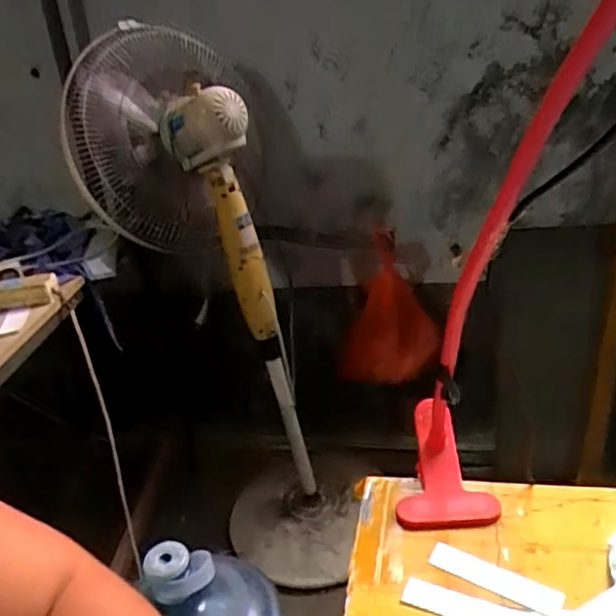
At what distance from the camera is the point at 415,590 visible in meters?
0.401

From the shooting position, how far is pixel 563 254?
141.1 centimetres

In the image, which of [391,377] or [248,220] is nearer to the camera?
[248,220]

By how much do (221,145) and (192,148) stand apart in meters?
0.068

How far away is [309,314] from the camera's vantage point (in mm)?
1540

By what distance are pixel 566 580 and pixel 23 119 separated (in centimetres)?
147.0

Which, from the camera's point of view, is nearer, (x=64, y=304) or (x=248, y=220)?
(x=64, y=304)

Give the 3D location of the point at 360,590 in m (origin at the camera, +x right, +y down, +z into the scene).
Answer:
(0.034, 0.184, 0.404)

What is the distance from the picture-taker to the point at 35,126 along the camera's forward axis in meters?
1.444

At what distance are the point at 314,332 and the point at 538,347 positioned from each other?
0.601 metres

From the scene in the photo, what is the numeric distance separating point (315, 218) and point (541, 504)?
1.066 metres

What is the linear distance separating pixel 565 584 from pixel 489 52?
1123 millimetres

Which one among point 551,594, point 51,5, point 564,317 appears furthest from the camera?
point 564,317

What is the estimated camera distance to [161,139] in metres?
1.138

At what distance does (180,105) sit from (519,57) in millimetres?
680

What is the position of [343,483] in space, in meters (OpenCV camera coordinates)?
(0.082, 0.407, 1.439)

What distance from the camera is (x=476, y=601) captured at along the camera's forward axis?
388 mm

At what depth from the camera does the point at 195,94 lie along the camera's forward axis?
3.477 ft

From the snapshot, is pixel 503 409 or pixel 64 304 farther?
pixel 503 409

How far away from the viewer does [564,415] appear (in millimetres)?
1660

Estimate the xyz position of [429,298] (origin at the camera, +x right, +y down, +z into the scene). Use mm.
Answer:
(304, -23, 1556)

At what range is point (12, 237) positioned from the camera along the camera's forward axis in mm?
1197

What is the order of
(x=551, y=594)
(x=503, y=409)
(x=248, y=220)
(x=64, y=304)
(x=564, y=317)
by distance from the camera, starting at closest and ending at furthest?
(x=551, y=594) < (x=64, y=304) < (x=248, y=220) < (x=564, y=317) < (x=503, y=409)
